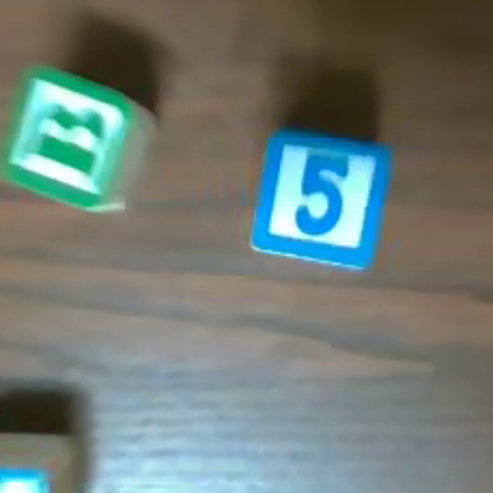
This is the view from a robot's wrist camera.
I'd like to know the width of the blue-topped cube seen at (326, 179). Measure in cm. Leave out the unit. 3.0
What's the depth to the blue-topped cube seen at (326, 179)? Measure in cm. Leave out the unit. 17.2
